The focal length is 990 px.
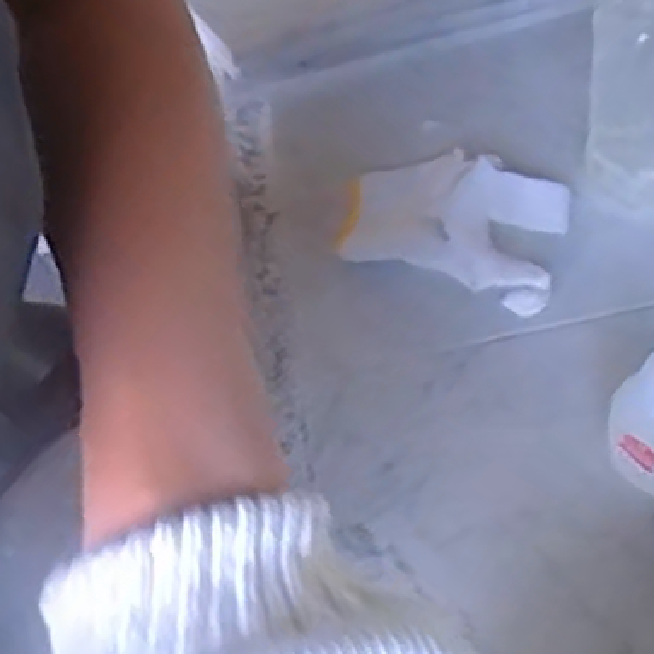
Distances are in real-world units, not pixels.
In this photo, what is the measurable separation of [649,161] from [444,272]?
0.434ft

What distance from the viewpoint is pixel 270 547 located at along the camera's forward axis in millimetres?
242

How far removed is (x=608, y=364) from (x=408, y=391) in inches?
3.99

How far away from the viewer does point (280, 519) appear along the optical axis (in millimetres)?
245

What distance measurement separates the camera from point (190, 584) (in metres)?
0.234

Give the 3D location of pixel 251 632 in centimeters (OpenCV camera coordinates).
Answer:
(-1.5, 6.7, 23.1)

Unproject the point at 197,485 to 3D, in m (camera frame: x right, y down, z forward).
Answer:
(-0.030, 0.037, 0.248)

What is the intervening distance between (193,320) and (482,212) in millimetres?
298

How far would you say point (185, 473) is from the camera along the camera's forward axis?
0.250 meters

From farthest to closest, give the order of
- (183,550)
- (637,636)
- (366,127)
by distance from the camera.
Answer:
1. (366,127)
2. (637,636)
3. (183,550)

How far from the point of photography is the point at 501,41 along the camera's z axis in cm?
69.6

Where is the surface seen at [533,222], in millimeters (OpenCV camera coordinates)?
(116, -58, 543)

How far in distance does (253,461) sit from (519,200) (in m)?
0.328

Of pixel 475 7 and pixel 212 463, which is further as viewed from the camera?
pixel 475 7

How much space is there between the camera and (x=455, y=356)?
0.501m

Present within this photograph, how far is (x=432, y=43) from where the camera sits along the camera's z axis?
0.695 metres

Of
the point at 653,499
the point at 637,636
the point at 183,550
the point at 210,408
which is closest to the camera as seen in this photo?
the point at 183,550

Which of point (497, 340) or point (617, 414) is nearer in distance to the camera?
point (617, 414)

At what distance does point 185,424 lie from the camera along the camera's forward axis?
0.258m

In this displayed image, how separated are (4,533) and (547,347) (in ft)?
0.914

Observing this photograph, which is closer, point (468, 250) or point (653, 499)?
point (653, 499)

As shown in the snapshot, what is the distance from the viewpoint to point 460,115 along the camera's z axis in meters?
0.653

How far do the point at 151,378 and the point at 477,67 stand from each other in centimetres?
49.2
